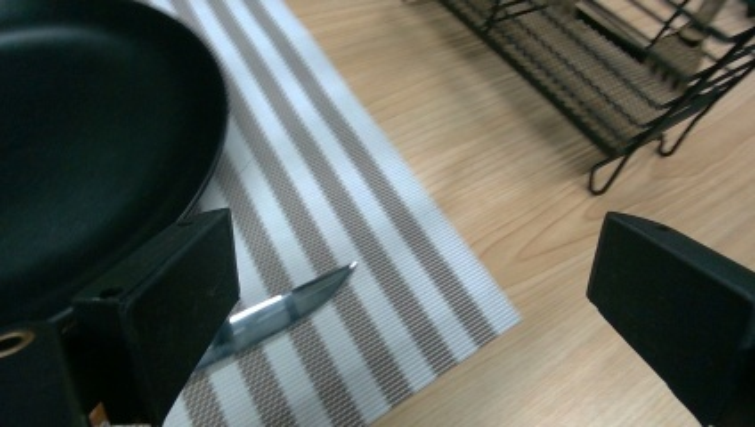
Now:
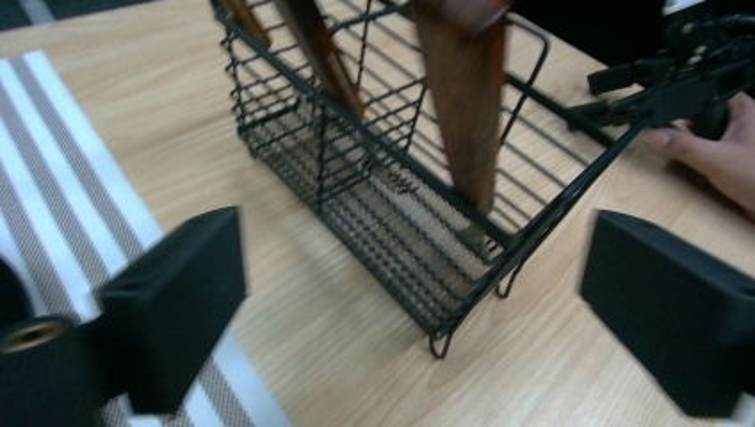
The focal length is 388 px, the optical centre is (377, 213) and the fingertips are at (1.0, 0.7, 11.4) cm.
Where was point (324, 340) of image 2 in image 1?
[479, 159]
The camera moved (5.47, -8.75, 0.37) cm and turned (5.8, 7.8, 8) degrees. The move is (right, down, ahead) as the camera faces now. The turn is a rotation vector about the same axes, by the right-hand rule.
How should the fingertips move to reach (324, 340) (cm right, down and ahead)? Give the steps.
Match in image 1: (479, 159)
Lens distortion: small
Corrected for the turn = (479, 159) rotated by (-5.8, -7.8, -8) degrees = (418, 190)
Parallax in y = 190 - 340 = -150 px
Pixels from centre = 190 - 213 = -23 px
Depth = (focal length * move down - pixels from centre * move ahead) / parallax = (388 * (-8.75) - (-23) * 0.37) / (-150) = (-3395 - (-8.51)) / (-150) = -3386.49 / (-150) = 22.6 cm
Right of the camera = (x - centre x) * depth / focal length = (324 - 377) * 22.6 / 388 = -3.1 cm
Down from the camera = (y - centre y) * depth / focal length = (340 - 213) * 22.6 / 388 = 7.4 cm
From the fingertips = (right, down, depth) - fingertips = (-3.1, 7.4, 22.6) - (1.0, 0.7, 11.4) = (-4.1, 6.7, 11.2) cm
Between the fingers? no
